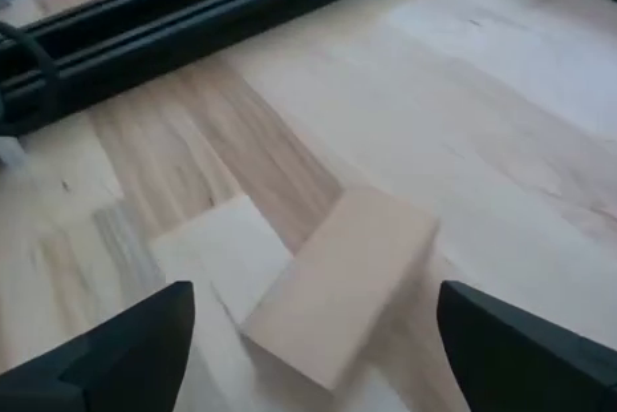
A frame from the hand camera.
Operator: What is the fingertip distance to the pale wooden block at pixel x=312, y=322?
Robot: roughly 6 millimetres
